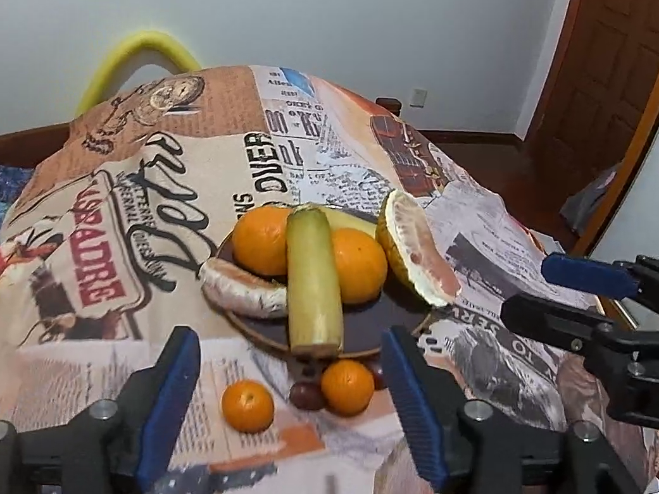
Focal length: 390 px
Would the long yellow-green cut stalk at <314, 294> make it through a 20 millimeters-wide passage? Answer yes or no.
no
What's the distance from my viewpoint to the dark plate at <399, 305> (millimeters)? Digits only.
317
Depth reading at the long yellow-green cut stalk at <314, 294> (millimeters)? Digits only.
249
